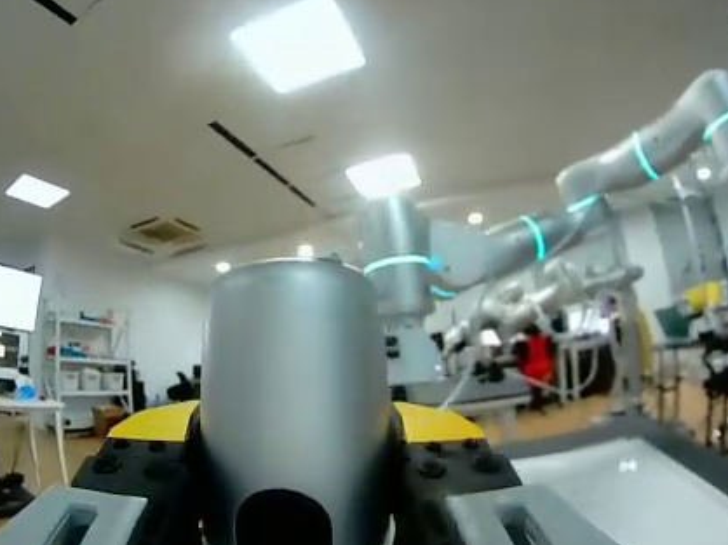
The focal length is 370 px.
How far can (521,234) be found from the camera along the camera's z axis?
2.178 feet

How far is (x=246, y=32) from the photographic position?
1.532m

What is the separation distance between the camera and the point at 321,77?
1.990 m

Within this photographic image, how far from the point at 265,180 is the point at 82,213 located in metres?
2.162

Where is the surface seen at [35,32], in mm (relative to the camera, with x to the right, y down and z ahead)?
(-1733, -1319, 1065)

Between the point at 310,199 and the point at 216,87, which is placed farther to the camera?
the point at 310,199

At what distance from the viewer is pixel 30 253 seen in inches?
136.86

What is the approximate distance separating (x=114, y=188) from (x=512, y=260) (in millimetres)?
3506

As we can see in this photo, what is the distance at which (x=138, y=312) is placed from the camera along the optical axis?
14.959 feet

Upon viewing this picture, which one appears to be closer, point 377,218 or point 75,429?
point 377,218

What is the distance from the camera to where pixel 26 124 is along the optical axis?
1689 millimetres

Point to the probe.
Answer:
[296,340]

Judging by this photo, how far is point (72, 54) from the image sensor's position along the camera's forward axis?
134.4cm

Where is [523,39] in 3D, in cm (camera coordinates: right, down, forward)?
(108.9, -143.6, 185.6)

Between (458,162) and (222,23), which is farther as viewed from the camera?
(458,162)

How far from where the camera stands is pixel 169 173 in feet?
9.327

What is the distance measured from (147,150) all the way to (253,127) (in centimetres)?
91.2

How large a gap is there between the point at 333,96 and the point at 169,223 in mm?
2627
